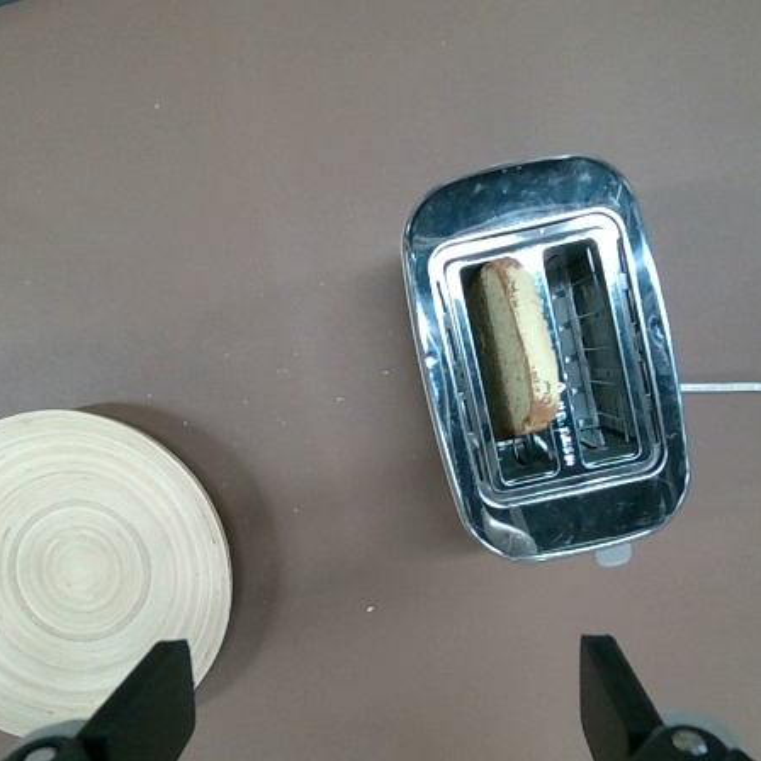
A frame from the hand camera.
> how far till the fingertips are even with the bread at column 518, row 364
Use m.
0.23 m
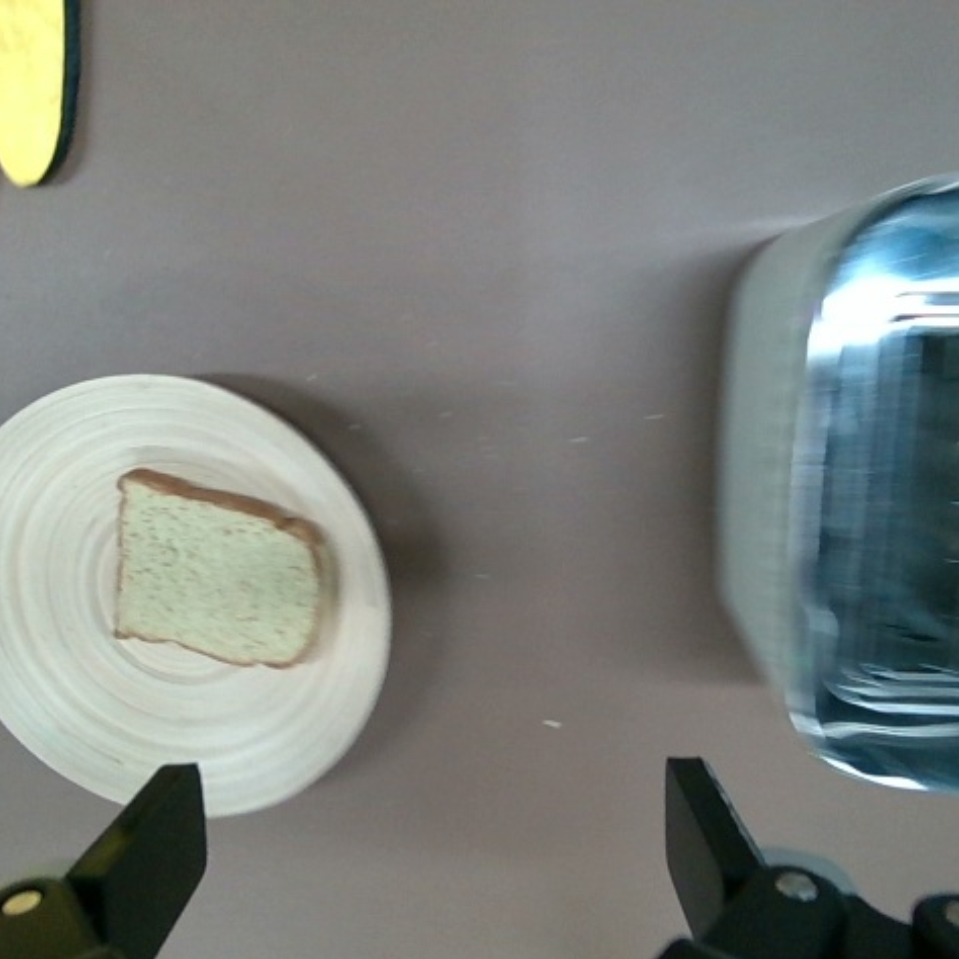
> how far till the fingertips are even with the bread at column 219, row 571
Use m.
0.34 m
